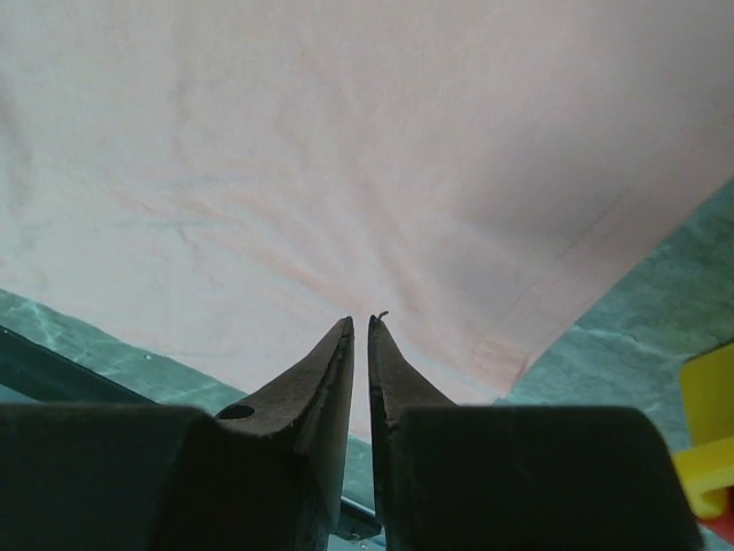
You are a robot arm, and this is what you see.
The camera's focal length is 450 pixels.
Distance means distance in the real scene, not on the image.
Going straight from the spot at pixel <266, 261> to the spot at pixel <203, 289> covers 56 millimetres.
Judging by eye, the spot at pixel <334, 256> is 221 millimetres from the camera.
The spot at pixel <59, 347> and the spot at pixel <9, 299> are 55 millimetres apart.
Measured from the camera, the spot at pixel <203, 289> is 265 millimetres away.
